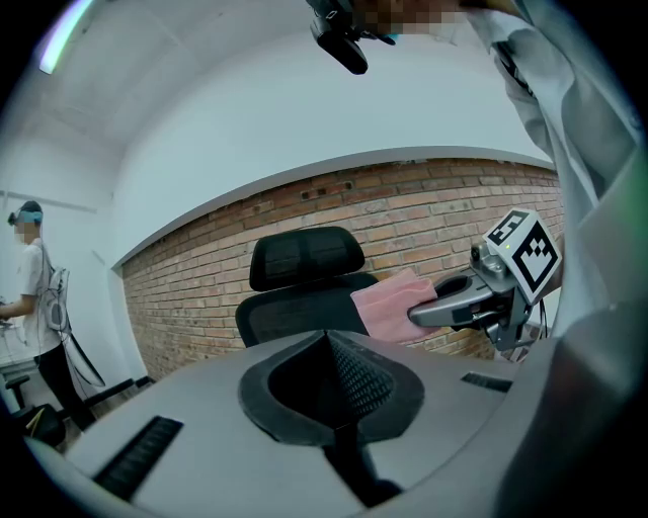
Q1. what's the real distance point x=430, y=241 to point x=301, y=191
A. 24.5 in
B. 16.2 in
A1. A. 24.5 in

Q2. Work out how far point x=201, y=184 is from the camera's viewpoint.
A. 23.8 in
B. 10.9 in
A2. A. 23.8 in

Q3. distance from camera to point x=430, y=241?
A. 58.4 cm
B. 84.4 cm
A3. A. 58.4 cm

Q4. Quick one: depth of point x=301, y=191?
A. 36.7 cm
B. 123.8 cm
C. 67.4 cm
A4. C. 67.4 cm

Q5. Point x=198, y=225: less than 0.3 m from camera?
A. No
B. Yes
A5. A. No

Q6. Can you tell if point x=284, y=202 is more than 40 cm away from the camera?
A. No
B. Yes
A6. B. Yes

